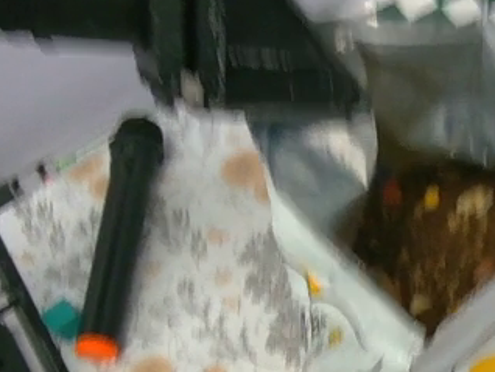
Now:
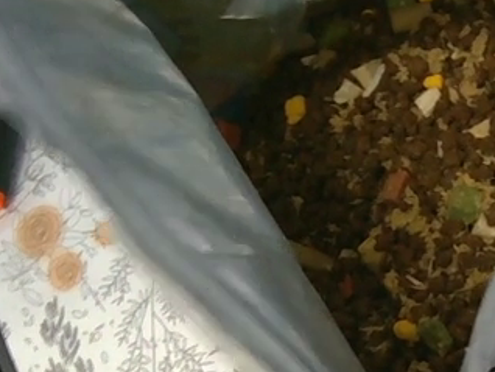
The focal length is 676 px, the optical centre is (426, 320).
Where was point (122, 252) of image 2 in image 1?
out of view
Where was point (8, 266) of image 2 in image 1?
out of view
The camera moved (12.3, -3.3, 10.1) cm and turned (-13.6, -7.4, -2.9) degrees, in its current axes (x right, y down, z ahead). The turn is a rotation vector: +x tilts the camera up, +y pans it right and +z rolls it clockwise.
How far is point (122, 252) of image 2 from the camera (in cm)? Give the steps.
Same point in image 1: out of view, so can't triangulate
Estimated depth ≈ 46.5 cm
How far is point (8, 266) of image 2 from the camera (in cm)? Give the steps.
Same point in image 1: out of view, so can't triangulate
Estimated depth ≈ 48.0 cm
